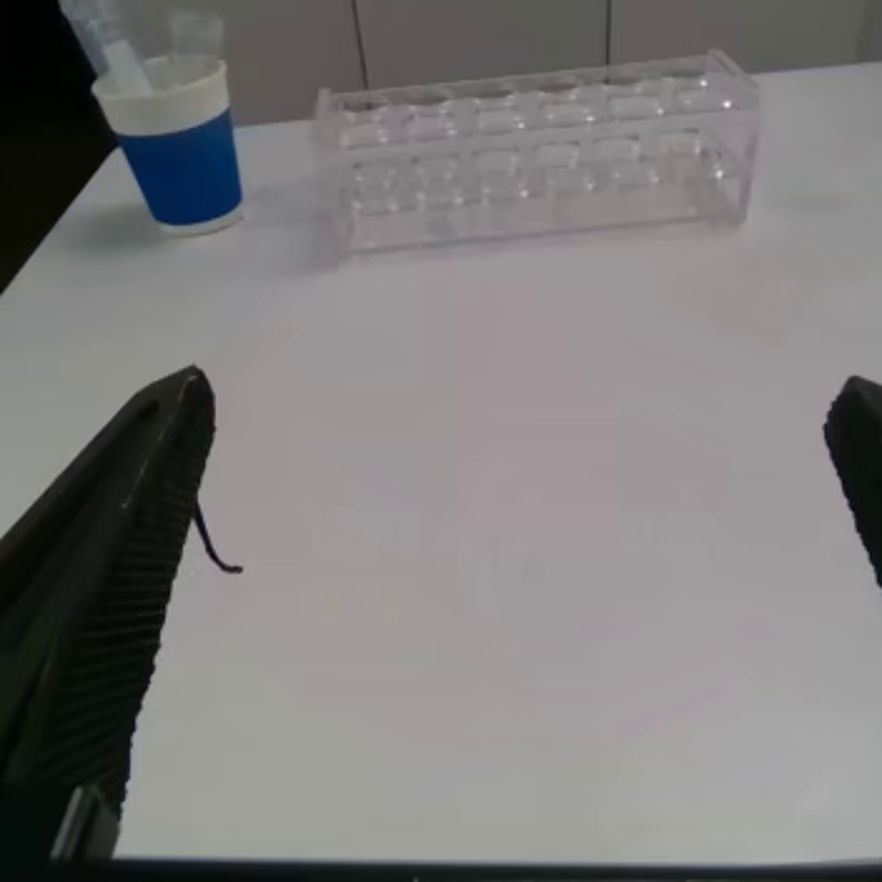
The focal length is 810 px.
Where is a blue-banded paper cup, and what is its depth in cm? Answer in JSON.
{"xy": [171, 121], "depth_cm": 45.9}
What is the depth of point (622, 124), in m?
0.430
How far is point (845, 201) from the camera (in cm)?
47.0
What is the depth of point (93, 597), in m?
0.080
